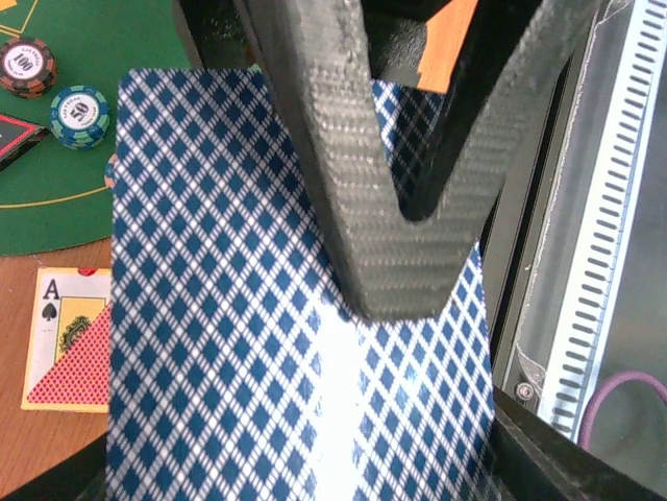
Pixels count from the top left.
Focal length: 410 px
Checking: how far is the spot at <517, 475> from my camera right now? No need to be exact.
The distance between the camera and the spot at <517, 475> comes out to 65 millimetres.

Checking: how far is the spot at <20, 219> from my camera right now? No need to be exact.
The distance between the camera and the spot at <20, 219> comes out to 289 millimetres.

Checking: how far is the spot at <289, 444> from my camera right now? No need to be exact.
The distance between the camera and the spot at <289, 444> comes out to 55 millimetres.

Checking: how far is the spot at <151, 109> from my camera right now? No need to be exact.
The distance between the camera and the spot at <151, 109> comes out to 63 millimetres.

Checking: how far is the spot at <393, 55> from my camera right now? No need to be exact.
The distance between the camera and the spot at <393, 55> comes out to 101 millimetres.

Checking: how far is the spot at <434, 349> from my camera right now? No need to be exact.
The distance between the camera and the spot at <434, 349> comes out to 65 millimetres.

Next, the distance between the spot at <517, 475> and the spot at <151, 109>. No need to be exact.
The spot at <517, 475> and the spot at <151, 109> are 82 millimetres apart.

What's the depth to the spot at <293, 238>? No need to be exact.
The z-distance from the camera to the spot at <293, 238> is 62 millimetres.

